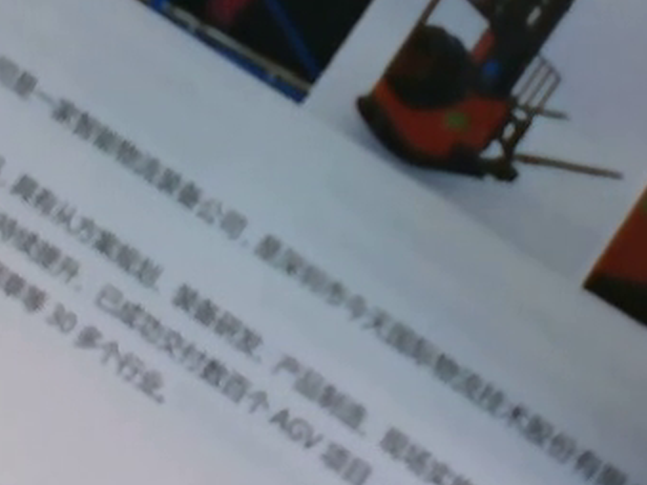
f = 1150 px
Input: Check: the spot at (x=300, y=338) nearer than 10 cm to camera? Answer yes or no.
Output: No
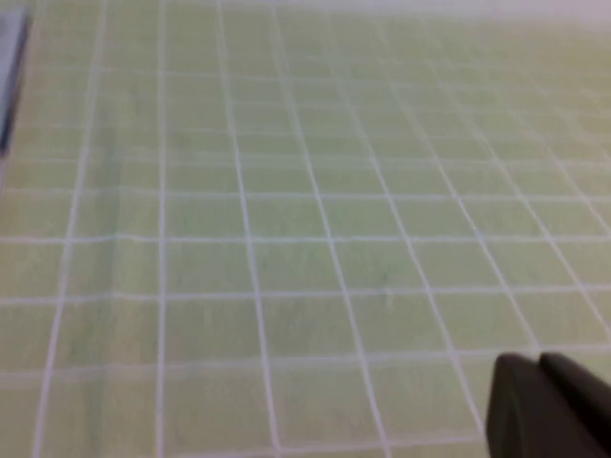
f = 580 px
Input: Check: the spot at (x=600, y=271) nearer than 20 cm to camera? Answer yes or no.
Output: No
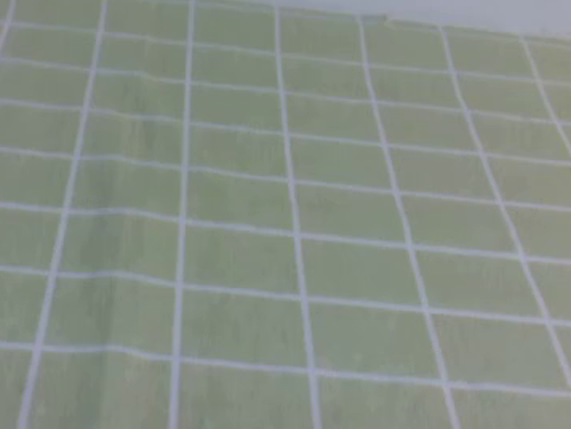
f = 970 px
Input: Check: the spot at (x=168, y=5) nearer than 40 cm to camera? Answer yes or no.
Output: No
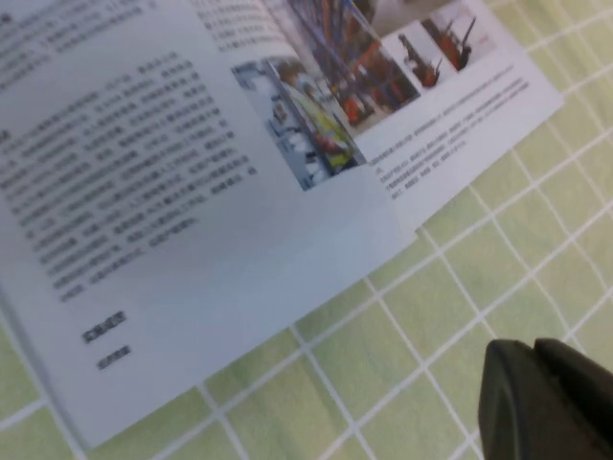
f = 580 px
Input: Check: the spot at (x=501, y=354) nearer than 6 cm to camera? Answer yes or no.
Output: No
